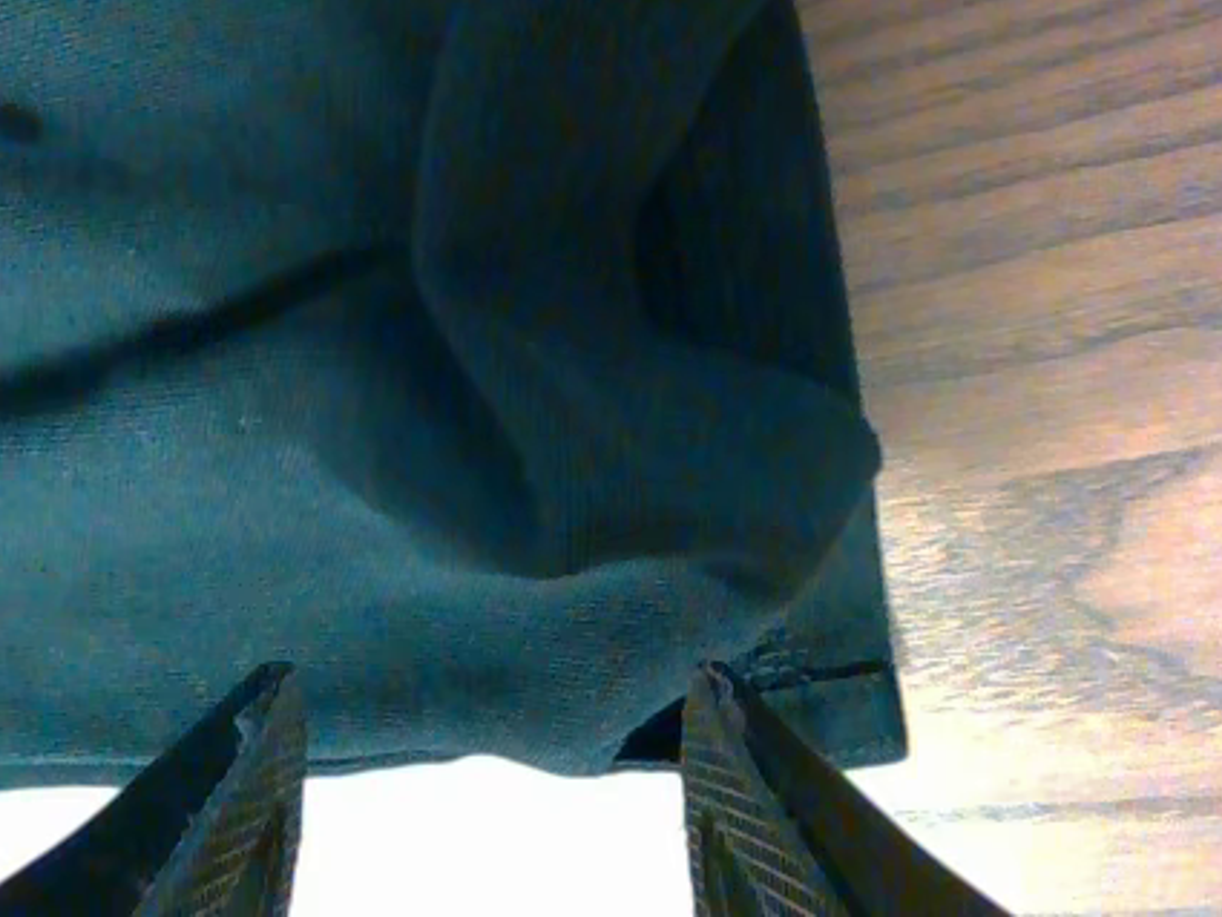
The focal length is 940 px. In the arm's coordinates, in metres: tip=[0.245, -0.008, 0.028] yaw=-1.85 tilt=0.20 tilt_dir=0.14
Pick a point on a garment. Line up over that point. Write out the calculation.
Garment: pixel (219, 311)
Going straight down, the gripper lands at: (514, 593)
Gap right in the image ≈ -0.041 m
Gap up in the image ≈ 0.037 m
Image right, in the arm's axes = (cos(yaw), sin(yaw)) = (cos(-1.85), sin(-1.85)) = (-0.276, -0.961)
Image up, in the arm's axes = (-sin(yaw), cos(yaw)) = (0.961, -0.276)
Move = gap right × image right + gap up × image up = -0.041 × (-0.276, -0.961) + 0.037 × (0.961, -0.276) = (0.047, 0.029) m
Goal = tip + move = (0.245, -0.008) + (0.047, 0.029) = (0.292, 0.021) m
Distance to move = √(0.047² + 0.029²) = 0.055 m
Lined up to begin with (within 0.02 m)? 0.055 ≥ 0.02, so no
